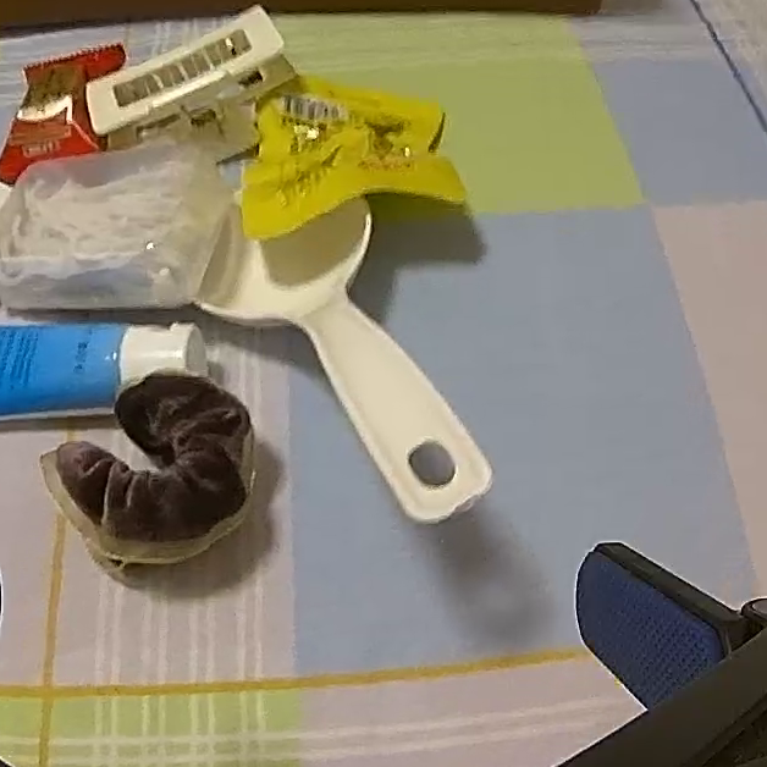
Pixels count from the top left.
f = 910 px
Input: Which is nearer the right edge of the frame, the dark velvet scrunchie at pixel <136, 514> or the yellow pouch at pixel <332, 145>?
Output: The yellow pouch
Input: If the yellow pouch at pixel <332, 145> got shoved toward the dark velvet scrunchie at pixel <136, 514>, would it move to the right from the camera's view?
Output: No
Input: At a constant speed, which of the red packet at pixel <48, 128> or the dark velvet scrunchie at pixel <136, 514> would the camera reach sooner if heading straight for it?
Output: The dark velvet scrunchie
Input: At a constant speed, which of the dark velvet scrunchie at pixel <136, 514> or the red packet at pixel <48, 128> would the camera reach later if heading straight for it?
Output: The red packet
